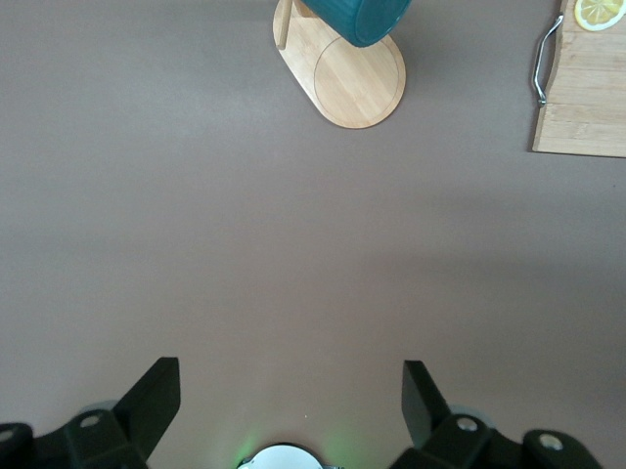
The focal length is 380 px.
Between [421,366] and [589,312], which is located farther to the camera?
[589,312]

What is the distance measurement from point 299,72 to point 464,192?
29.9cm

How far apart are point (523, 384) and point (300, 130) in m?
0.558

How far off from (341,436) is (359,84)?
598 millimetres

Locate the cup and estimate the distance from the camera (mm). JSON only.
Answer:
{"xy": [364, 20], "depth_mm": 288}

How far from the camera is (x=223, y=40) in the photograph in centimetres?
54.2

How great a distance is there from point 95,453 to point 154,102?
57.8cm

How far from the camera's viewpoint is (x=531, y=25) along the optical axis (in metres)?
0.509

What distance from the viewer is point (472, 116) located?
1.779 feet

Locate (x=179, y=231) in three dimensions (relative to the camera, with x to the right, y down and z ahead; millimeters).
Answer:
(-222, -13, 615)

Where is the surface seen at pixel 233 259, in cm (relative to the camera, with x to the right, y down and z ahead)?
(-13.5, 3.4, 62.0)

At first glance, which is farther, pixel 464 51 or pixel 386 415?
pixel 386 415

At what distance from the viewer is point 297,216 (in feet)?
1.954

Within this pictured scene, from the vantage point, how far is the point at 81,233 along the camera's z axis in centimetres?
62.7

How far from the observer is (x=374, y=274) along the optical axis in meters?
0.609

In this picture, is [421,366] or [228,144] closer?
[421,366]

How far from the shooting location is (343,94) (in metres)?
0.538

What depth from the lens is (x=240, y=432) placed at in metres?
0.701
